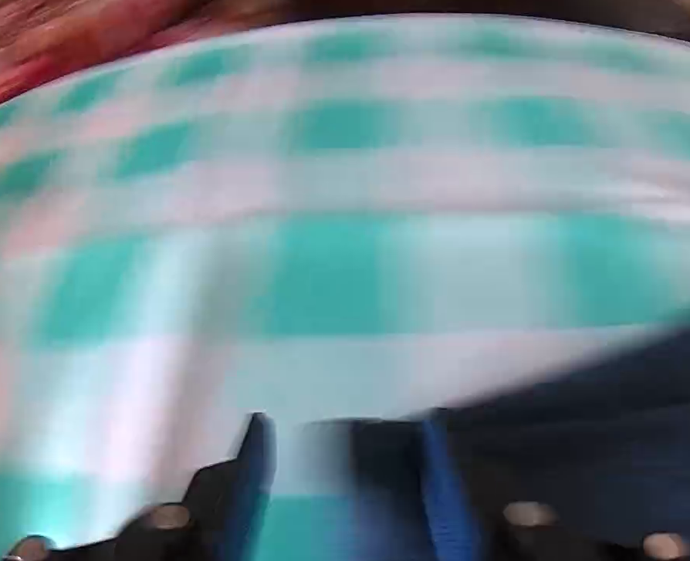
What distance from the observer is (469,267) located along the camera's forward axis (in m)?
0.18

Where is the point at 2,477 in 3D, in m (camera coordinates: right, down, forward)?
(-0.134, 0.074, 0.138)

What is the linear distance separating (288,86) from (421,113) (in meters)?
0.09

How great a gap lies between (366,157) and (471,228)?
0.229ft

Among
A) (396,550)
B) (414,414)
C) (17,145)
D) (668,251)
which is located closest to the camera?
(396,550)

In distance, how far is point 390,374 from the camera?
0.504 feet

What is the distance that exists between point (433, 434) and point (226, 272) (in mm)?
117

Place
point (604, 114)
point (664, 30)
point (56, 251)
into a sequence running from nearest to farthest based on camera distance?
point (56, 251)
point (604, 114)
point (664, 30)

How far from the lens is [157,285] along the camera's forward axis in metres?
0.19

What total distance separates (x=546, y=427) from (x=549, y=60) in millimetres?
279

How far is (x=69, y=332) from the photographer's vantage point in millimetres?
181

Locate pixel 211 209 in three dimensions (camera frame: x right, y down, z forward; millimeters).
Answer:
(-64, -34, 219)

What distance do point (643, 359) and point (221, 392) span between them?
0.485 ft

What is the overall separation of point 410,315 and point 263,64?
0.811ft

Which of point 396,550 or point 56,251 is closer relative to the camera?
point 396,550

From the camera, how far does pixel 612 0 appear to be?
0.55 metres

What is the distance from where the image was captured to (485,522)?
0.07 meters

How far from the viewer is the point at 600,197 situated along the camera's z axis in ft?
0.66

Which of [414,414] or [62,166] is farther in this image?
[62,166]

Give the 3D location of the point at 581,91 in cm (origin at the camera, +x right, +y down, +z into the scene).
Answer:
(15.5, -12.7, 26.9)

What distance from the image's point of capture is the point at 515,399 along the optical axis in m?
0.14

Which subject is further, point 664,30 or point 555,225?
point 664,30

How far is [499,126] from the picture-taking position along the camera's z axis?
9.55 inches
